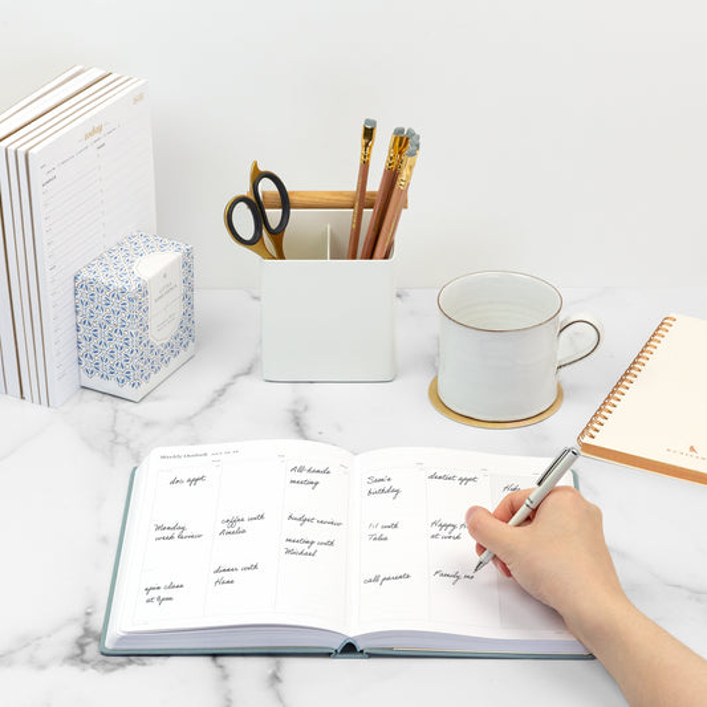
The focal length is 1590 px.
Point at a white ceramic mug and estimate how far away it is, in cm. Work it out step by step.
Pixel: (504, 345)
Edges: (460, 414), (545, 283)
Size in the image = sqrt((545 - 460)^2 + (414 - 283)^2) = 156 px
Actual size: about 11.2 cm
Distance from the camera = focal length * actual size / size in the image = 1590 * 11.2 / 156 = 114.2 cm
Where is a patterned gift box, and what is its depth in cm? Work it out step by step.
Pixel: (134, 315)
Edges: (113, 394), (155, 236)
Size in the image = sqrt((155 - 113)^2 + (394 - 236)^2) = 163 px
Actual size: about 11.9 cm
Distance from the camera = focal length * actual size / size in the image = 1590 * 11.9 / 163 = 116.1 cm
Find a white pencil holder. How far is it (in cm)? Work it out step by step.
Pixel: (326, 305)
Edges: (313, 210), (337, 380)
Size in the image = sqrt((337 - 313)^2 + (380 - 210)^2) = 172 px
Actual size: about 12.6 cm
Distance from the camera = focal length * actual size / size in the image = 1590 * 12.6 / 172 = 116.5 cm
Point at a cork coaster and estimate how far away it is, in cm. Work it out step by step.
Pixel: (492, 425)
Edges: (437, 409), (559, 409)
Size in the image = 559 - 437 = 122 px
Actual size: about 9.0 cm
Distance from the camera = focal length * actual size / size in the image = 1590 * 9.0 / 122 = 117.3 cm
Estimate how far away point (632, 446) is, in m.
1.11
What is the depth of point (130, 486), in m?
1.08
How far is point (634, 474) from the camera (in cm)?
110.3
